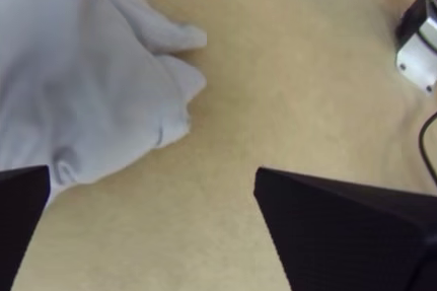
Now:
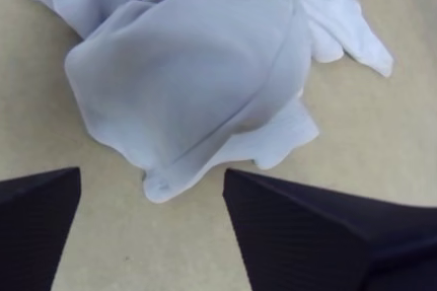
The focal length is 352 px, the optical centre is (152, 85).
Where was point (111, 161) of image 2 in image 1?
out of view
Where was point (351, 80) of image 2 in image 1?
[156, 170]
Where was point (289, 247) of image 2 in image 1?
on the gripper
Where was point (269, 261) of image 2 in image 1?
on the gripper
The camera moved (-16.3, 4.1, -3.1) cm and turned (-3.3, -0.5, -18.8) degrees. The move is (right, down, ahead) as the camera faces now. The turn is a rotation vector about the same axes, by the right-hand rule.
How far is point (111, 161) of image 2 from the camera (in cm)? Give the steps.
In image 1: out of view, so can't triangulate
Estimated depth ~ 16.3 cm
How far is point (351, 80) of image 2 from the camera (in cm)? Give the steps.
In image 1: (156, 170)
Lens distortion: too large to triangulate
Estimated depth ~ 23.9 cm
